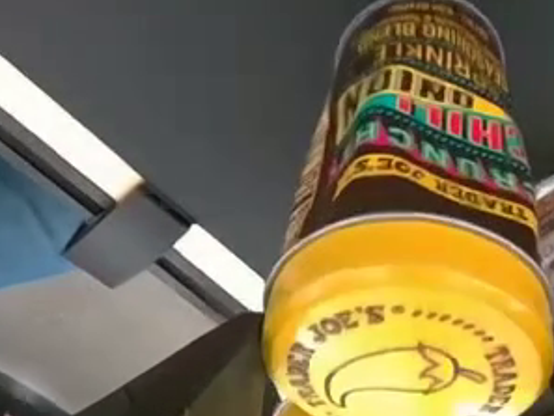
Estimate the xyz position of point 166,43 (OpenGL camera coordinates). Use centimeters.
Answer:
(-3.1, 4.8, -18.5)

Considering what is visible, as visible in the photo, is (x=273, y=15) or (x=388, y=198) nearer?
(x=388, y=198)

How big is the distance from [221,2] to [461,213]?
0.354ft

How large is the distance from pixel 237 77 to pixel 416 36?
6.6 cm

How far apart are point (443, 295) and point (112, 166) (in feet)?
0.517

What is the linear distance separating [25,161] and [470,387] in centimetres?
18.3

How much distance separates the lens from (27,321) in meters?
1.516

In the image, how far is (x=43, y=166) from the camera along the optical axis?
22.6 cm

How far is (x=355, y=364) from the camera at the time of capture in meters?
0.096

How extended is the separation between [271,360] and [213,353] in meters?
0.017

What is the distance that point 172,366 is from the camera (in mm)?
82

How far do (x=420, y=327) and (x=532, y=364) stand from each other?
1.9 cm

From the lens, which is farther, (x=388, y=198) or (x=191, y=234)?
(x=191, y=234)

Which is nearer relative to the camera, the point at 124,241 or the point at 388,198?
the point at 388,198

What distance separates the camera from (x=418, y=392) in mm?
96

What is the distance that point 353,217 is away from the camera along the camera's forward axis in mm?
97

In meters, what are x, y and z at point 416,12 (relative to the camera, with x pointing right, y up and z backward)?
(0.034, 0.048, -0.146)

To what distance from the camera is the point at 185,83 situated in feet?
0.629

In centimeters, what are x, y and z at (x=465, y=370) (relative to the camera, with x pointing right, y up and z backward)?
(3.0, -2.6, -9.1)

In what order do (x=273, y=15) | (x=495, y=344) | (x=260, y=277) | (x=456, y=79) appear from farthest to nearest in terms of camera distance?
(x=260, y=277) > (x=273, y=15) > (x=456, y=79) > (x=495, y=344)

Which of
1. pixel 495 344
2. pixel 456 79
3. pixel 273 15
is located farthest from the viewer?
pixel 273 15

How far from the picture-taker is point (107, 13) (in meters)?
0.183

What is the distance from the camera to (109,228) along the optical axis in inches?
9.11
